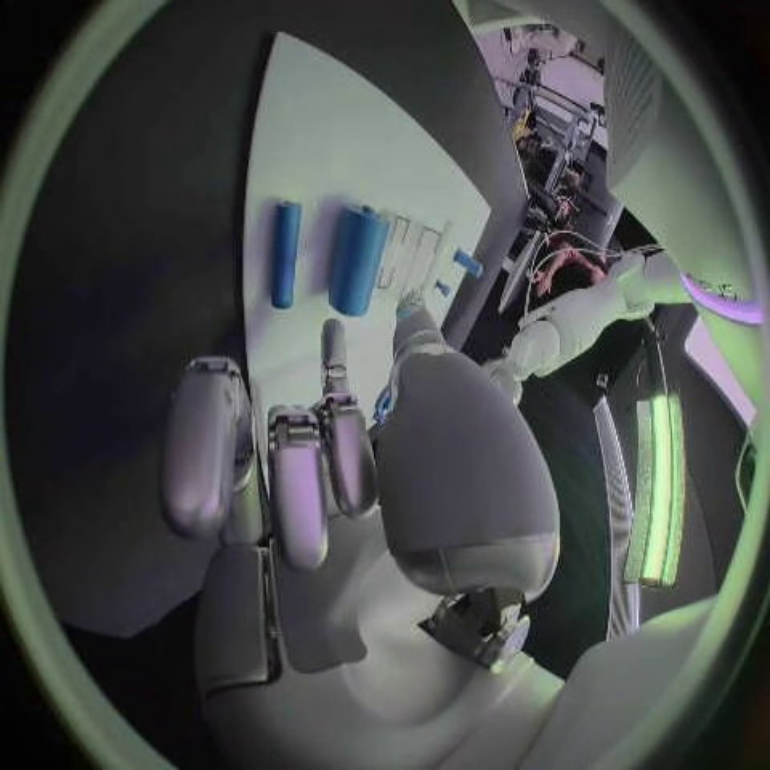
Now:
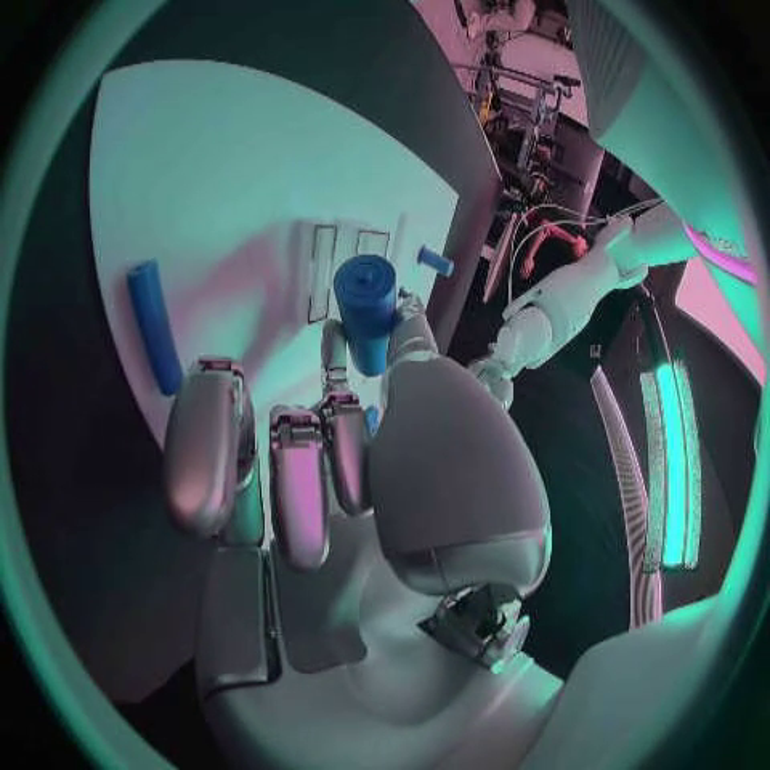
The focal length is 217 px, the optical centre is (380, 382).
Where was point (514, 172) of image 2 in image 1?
[540, 193]
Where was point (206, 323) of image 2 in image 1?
[309, 265]
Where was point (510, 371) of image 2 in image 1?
[521, 374]
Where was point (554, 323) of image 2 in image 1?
[563, 339]
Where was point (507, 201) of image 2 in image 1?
[532, 219]
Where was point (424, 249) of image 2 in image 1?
[460, 251]
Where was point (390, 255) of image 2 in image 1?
[438, 251]
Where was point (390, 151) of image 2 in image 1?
[449, 168]
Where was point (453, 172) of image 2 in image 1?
[490, 189]
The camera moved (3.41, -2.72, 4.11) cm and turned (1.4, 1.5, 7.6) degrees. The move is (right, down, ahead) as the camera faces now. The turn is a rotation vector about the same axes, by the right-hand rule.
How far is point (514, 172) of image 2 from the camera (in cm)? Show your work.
Same point in image 1: (540, 193)
Lens distortion: too large to triangulate
Depth ≈ 42.2 cm
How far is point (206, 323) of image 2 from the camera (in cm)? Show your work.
Same point in image 1: (309, 265)
Lens distortion: too large to triangulate
Depth ≈ 9.2 cm
